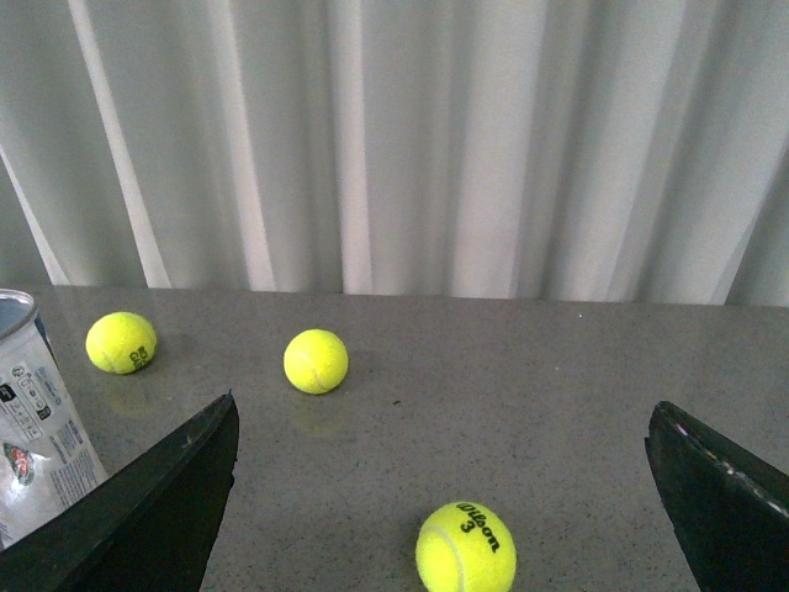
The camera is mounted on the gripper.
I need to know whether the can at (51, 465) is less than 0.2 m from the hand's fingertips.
No
